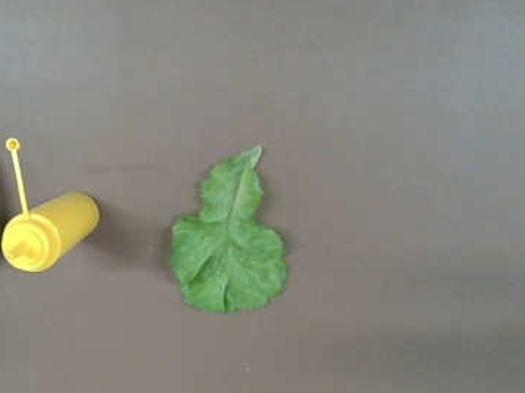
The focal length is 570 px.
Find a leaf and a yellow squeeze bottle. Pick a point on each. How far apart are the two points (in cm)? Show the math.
Leaf: pixel (228, 257), depth ~ 57.0 cm
Yellow squeeze bottle: pixel (40, 235), depth ~ 43.4 cm
Gap across the image ~ 15.7 cm
Depth gap = 57.0 - 43.4 = 13.6 cm
Straight-line distance = sqrt(gap across the image**2 + depth gap**2) = sqrt(15.7**2 + 13.6**2) = 20.8 cm
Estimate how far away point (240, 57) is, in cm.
54.0
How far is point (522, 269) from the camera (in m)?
0.557
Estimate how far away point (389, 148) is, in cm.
54.5
